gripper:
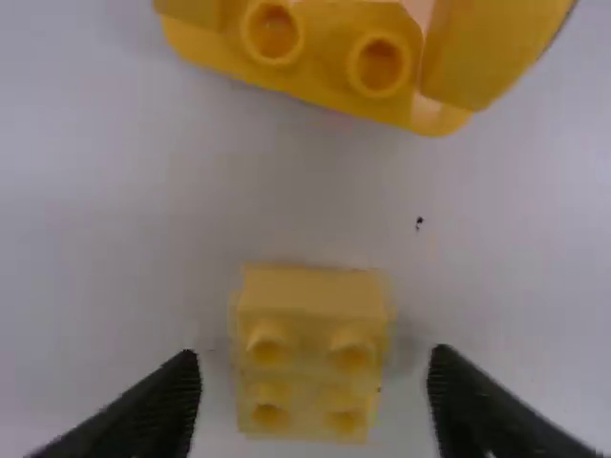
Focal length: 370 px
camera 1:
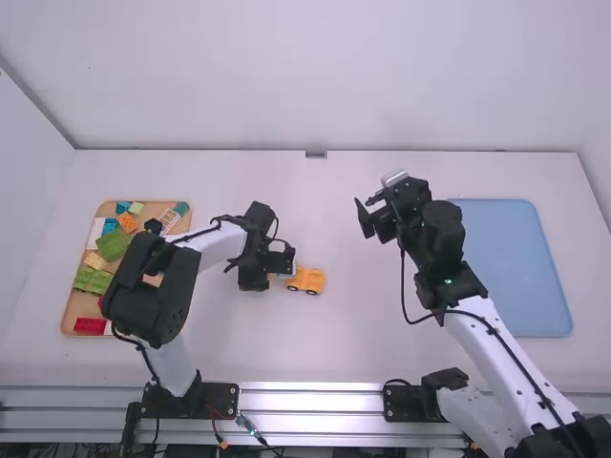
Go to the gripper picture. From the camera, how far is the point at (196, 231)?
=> 8.9 cm
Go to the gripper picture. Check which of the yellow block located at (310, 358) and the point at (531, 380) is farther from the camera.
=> the point at (531, 380)
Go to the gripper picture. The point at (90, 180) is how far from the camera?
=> 8.5 cm
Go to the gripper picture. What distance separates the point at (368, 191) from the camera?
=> 8.5 cm
